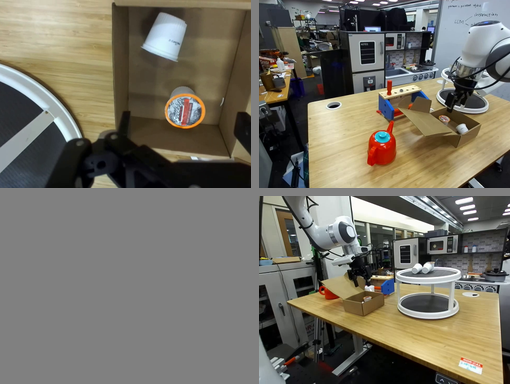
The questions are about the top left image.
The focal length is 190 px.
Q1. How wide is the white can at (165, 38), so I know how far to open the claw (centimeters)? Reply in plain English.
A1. In reality, the white can at (165, 38) is 3.8 centimeters wide.

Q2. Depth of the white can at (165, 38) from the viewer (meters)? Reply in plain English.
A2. The camera is separated from the white can at (165, 38) by 0.208 meters.

